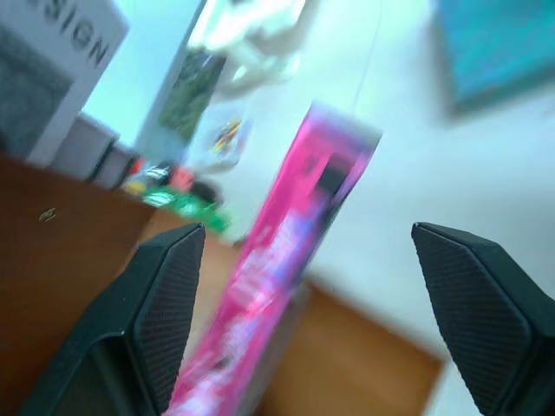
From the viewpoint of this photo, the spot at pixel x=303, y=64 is 56.9 cm away.
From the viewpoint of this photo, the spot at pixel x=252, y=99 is 64.8 cm away.
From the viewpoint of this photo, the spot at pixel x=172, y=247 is 7.9 cm away.
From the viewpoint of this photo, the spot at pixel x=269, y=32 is 56.4 cm away.
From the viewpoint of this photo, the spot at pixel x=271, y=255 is 13.6 cm away.
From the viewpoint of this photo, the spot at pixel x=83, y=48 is 15.4 cm away.
